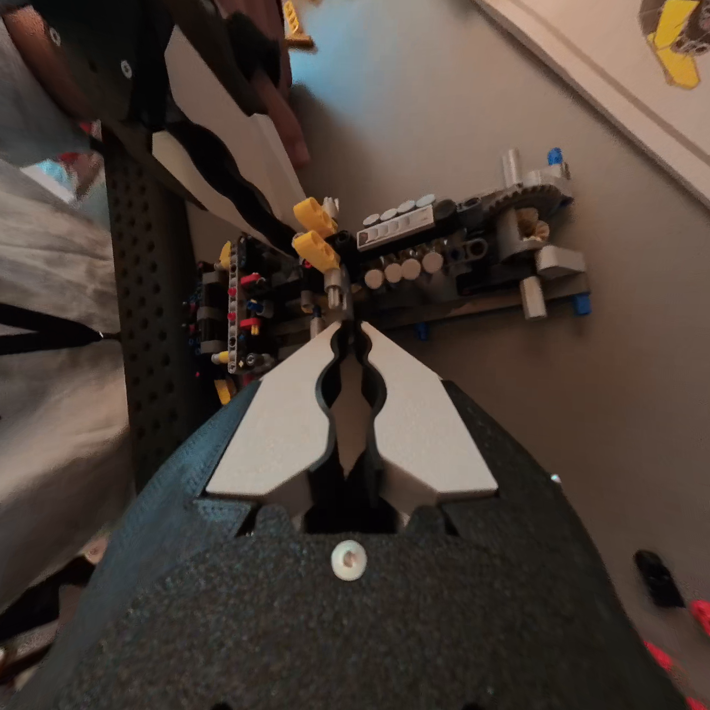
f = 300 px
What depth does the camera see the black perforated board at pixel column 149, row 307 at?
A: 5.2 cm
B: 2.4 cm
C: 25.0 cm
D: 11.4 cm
C
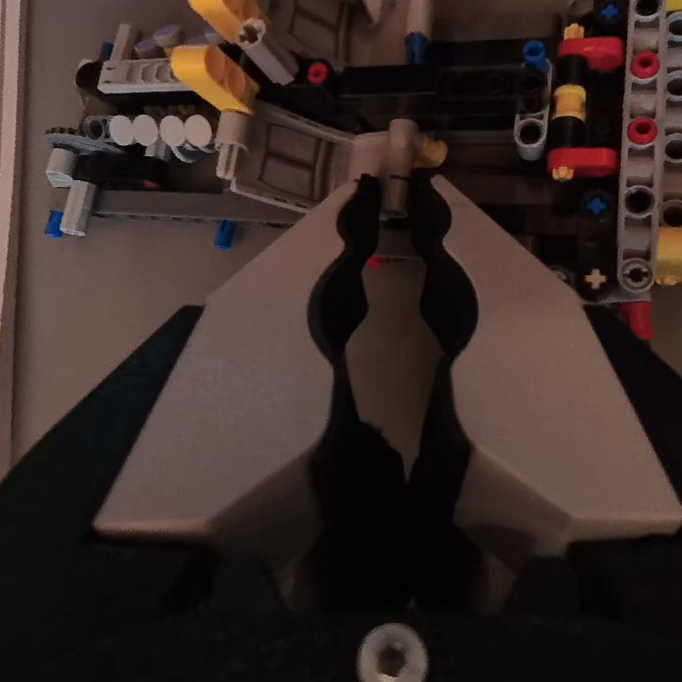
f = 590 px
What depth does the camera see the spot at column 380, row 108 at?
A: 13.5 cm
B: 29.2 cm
A
